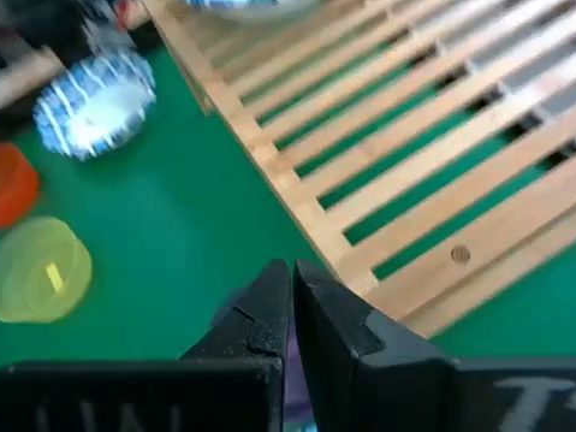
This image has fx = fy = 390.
From the viewpoint of this photo, pixel (59, 99) is 57 cm away.
The range from the camera to pixel (184, 230) is 46 cm.
From where the picture was taken, pixel (136, 268) is about 44 cm away.
Looking through the camera, pixel (209, 222) is about 45 cm away.
The camera depth at pixel (224, 342) is 6 cm.
Judging by eye, pixel (248, 161) is 48 cm from the camera.
From where the picture was taken, pixel (113, 291) is about 43 cm away.
The 3D distance between pixel (113, 291) and pixel (59, 99) comes to 33 cm.
